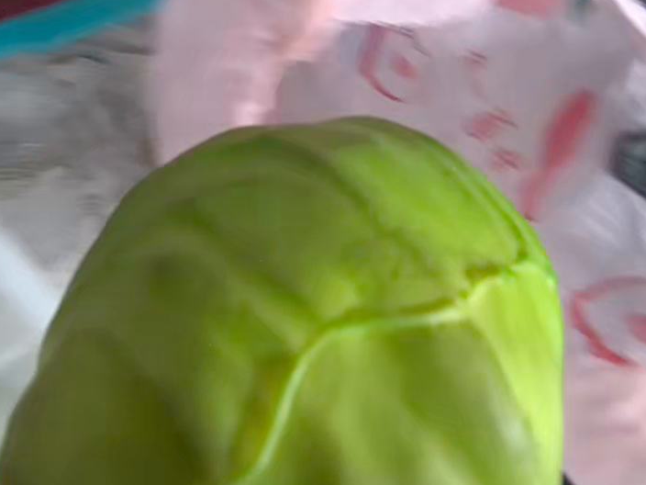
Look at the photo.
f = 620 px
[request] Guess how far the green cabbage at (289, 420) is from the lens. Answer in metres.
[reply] 0.06 m
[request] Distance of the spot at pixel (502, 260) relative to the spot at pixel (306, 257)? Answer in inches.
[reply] 1 in
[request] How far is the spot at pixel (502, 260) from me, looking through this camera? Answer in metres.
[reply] 0.08 m
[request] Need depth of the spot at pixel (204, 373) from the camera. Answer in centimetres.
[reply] 7 cm
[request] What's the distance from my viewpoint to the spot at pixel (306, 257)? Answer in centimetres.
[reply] 7 cm
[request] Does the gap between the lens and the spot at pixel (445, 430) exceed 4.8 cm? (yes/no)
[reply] yes
